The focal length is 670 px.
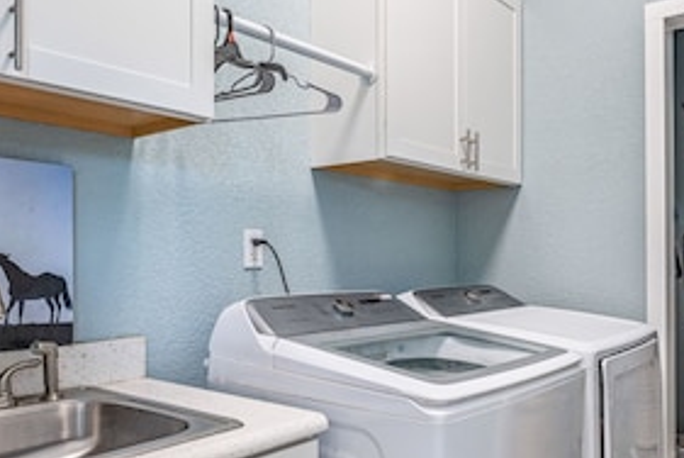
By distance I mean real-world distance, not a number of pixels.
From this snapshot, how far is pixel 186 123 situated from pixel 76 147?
0.92 ft

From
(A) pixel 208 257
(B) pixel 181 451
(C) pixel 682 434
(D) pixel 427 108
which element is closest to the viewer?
(B) pixel 181 451

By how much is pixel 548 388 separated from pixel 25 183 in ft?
4.07

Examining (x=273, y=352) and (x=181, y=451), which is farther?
(x=273, y=352)

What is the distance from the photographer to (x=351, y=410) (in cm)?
135

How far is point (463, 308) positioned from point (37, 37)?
60.2 inches

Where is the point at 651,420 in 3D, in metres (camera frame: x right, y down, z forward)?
(0.98, 0.61, 2.04)

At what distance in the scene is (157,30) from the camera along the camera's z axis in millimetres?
1380

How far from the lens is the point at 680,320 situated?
3706 millimetres

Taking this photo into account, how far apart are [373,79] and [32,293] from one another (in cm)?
110

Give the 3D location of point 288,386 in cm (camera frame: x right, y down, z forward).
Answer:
(-12, 36, 150)

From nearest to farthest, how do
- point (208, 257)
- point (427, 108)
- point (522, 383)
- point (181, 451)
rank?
point (181, 451), point (522, 383), point (208, 257), point (427, 108)

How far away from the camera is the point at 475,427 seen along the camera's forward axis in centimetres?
126

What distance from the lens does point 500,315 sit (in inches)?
88.7

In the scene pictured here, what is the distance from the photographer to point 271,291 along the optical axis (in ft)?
6.64

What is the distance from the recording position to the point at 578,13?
2568mm

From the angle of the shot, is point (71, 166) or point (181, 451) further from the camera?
point (71, 166)

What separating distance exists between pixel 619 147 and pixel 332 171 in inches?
41.9

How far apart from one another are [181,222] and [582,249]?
1525 mm

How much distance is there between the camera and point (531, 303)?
2.65 m

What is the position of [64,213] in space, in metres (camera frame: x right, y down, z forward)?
(-0.62, -0.03, 1.53)

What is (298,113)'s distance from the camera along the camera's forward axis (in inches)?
79.3
